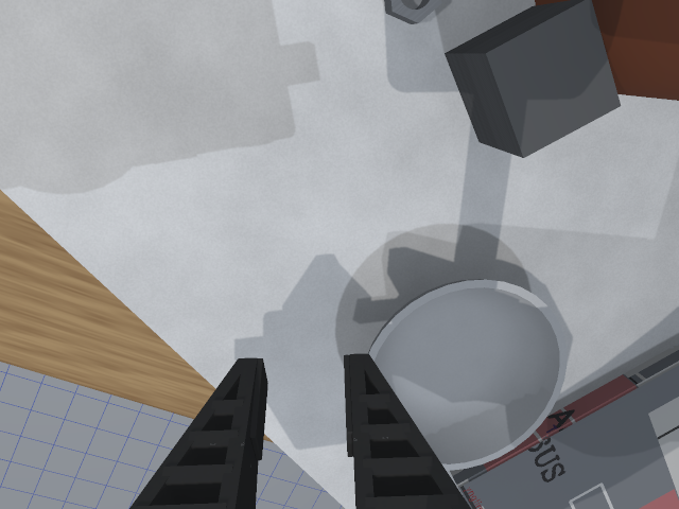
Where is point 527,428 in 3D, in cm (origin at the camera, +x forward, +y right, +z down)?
(22.2, 7.4, 6.8)

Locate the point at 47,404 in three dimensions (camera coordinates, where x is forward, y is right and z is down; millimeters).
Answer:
(955, -491, 252)

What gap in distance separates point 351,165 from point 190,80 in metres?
0.060

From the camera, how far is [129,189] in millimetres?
187

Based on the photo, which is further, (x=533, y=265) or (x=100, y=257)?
(x=533, y=265)

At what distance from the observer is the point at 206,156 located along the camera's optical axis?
7.41 inches

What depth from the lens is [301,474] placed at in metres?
1.096

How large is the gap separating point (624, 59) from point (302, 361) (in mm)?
148

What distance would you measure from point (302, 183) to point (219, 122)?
0.113 feet

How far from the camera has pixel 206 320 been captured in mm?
207

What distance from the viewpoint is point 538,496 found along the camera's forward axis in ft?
0.828

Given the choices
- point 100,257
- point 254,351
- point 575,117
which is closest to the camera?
point 575,117

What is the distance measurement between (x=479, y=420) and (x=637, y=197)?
0.108 m

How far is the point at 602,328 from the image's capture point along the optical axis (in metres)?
0.240

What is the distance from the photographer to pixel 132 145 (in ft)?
0.600

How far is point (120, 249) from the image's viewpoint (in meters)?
0.193

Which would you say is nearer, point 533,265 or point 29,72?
point 29,72

